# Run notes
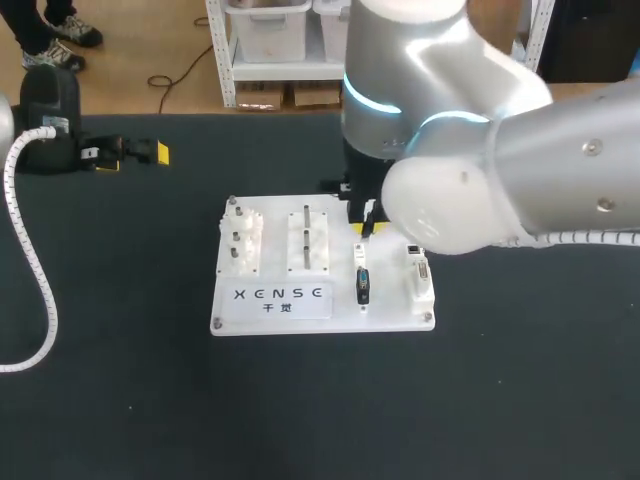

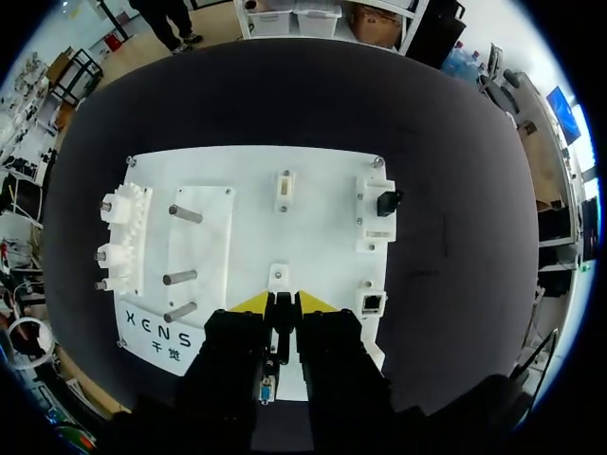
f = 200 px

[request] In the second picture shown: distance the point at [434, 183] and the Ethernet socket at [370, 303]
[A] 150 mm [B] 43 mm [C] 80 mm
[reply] [A]
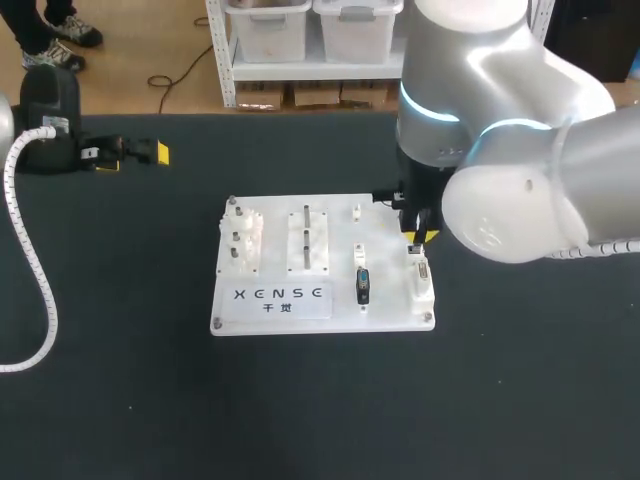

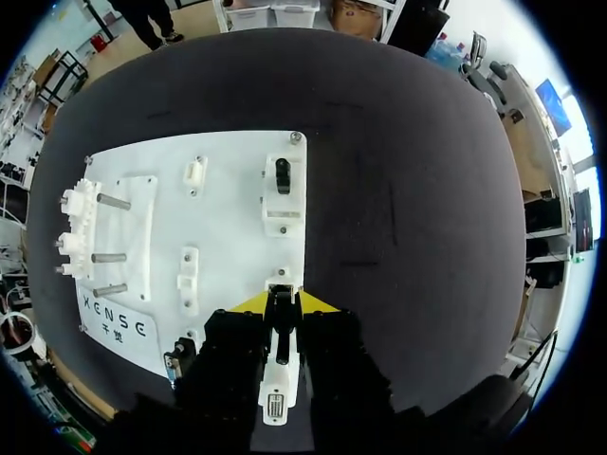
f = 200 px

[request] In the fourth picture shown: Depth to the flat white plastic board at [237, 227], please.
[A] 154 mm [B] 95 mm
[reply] [A]
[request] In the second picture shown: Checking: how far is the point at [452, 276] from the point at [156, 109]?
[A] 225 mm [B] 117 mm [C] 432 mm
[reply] [C]
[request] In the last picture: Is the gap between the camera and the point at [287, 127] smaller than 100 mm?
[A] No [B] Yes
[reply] [A]
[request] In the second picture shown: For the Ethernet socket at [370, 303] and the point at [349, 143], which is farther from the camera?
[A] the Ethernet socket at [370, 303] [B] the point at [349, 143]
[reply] [B]
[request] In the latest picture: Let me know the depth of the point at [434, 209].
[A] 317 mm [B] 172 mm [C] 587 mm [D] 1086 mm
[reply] [B]
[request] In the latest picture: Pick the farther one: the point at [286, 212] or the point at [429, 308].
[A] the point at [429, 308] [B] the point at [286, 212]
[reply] [A]
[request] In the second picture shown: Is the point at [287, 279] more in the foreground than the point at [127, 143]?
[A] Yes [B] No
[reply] [A]
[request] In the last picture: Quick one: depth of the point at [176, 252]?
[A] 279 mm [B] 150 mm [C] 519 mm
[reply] [B]
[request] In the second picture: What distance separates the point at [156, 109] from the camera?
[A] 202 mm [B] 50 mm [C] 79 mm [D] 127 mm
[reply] [A]
